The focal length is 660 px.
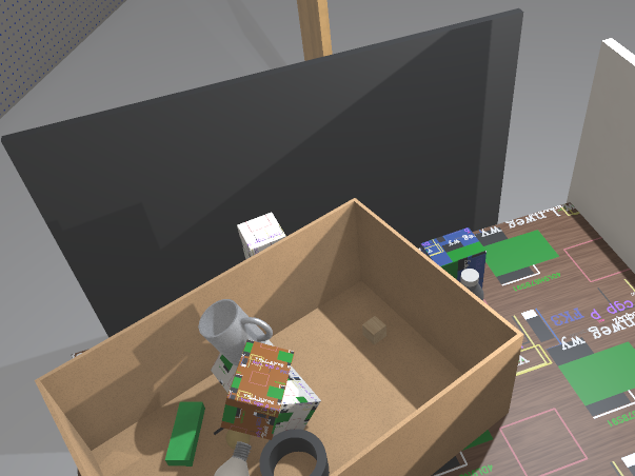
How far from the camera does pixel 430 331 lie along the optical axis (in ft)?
3.913

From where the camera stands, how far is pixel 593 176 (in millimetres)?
1332

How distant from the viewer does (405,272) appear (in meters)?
1.159

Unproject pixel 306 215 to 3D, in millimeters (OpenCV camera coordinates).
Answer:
(-26, -56, 1661)

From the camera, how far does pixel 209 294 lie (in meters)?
1.101

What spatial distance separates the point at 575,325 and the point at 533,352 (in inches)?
4.06

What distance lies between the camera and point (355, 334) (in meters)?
1.252

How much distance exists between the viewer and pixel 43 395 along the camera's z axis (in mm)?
968

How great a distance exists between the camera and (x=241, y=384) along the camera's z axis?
3.161ft

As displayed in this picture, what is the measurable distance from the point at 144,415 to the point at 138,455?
73 mm

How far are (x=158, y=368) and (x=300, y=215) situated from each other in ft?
2.093

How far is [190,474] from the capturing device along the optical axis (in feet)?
3.572

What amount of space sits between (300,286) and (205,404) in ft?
0.886

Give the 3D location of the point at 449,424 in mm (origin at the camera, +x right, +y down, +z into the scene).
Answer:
(194, 276, 971)

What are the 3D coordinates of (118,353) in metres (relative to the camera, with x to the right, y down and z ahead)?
(-0.313, 0.182, 1.051)

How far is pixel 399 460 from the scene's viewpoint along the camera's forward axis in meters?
0.931

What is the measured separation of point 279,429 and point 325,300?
0.314m

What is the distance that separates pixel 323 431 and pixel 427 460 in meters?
0.196
